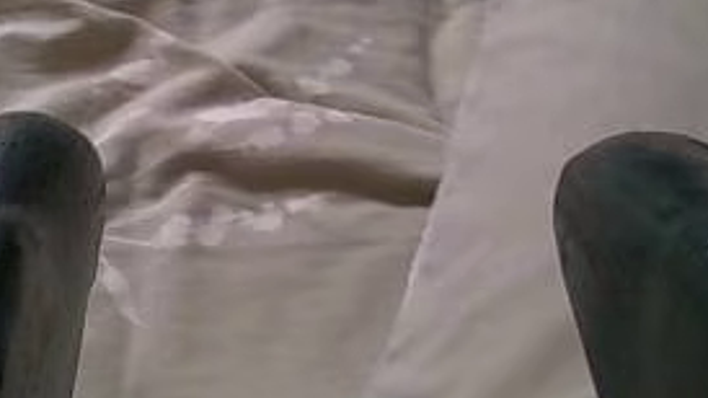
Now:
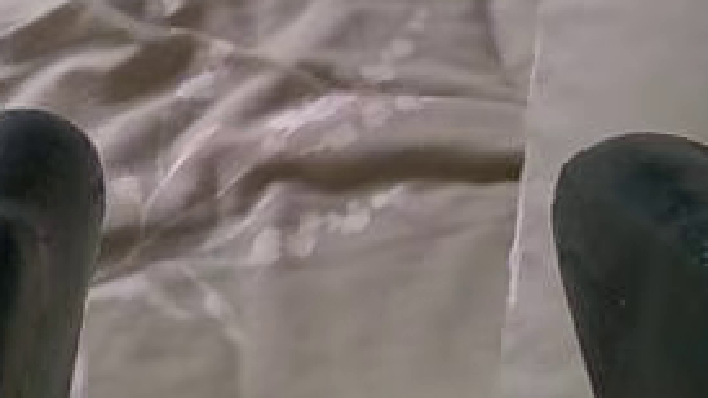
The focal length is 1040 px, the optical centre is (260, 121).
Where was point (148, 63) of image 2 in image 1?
[88, 40]
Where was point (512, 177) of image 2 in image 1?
[425, 202]
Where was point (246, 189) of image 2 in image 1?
[164, 175]
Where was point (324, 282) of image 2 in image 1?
[227, 275]
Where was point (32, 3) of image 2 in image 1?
out of view
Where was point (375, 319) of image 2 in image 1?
[273, 317]
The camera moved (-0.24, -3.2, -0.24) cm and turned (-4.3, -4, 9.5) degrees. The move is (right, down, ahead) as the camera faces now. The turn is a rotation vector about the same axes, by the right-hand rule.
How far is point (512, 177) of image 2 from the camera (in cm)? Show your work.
In image 1: (425, 202)
Lens distortion: small
Without the rotation = (425, 202) rotated by (4.3, 4, -9.5) degrees = (504, 90)
Parallax in y = 90 - 177 = -87 px
Pixels from centre = 90 - 121 = -31 px
Depth = (focal length × move down - pixels from centre × move ahead) / parallax = (1040 × (-3.2) - (-31) × (-0.24)) / (-87) = (-3328 - 7.44) / (-87) = -3335.44 / (-87) = 38.3 cm
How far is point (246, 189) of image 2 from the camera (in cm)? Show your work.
In image 1: (164, 175)
Lens distortion: small
Without the rotation = (164, 175) rotated by (4.3, 4, -9.5) degrees = (240, 106)
Parallax in y = 106 - 189 = -83 px
Pixels from centre = 106 - 121 = -15 px
Depth = (focal length × move down - pixels from centre × move ahead) / parallax = (1040 × (-3.2) - (-15) × (-0.24)) / (-83) = (-3328 - 3.6) / (-83) = -3331.6 / (-83) = 40.1 cm
